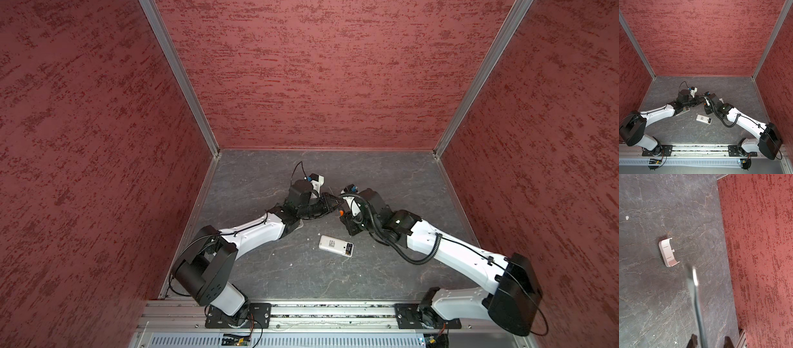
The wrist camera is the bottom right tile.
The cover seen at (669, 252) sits 316 mm from the camera.
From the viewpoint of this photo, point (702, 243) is 458 mm away.
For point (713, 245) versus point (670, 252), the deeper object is point (713, 245).
